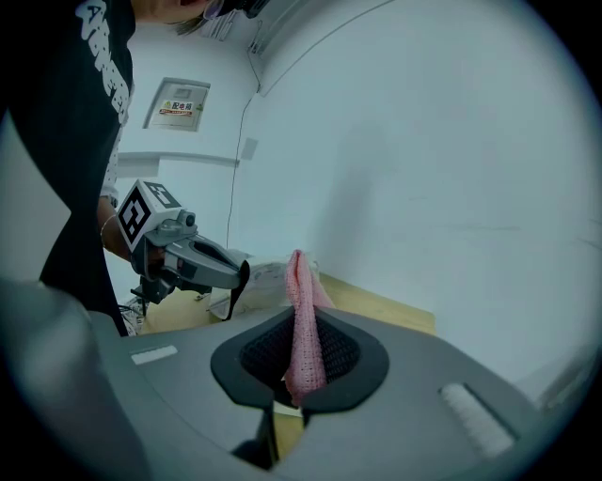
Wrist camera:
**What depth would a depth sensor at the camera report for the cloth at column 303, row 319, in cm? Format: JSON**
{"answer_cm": 8.5}

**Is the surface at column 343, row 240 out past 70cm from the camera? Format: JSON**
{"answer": false}

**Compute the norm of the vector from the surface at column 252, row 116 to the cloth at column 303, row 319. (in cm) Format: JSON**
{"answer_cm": 153.4}

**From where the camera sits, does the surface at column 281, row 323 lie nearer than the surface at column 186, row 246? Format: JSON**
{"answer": true}

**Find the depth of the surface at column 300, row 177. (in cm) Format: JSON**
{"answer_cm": 66.8}

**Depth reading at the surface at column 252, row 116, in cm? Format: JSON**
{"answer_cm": 101.2}

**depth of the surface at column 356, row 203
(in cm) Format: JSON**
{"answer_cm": 45.6}

